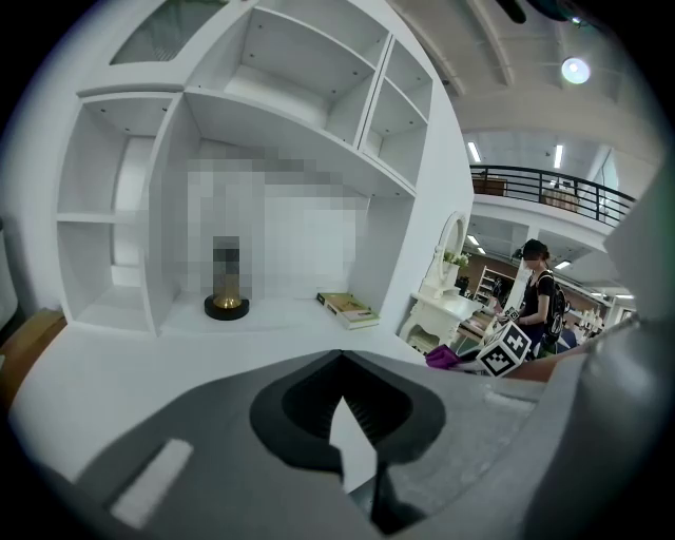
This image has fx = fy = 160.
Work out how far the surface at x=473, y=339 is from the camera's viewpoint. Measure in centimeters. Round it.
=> 91cm.
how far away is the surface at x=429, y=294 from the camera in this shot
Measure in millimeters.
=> 1222mm.
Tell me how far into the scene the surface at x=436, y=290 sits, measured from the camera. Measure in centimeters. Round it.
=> 118cm.
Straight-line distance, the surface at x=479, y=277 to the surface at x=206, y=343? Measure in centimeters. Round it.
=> 662cm.
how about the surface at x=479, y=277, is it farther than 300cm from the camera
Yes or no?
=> Yes.
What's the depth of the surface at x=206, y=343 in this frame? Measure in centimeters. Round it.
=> 28cm.
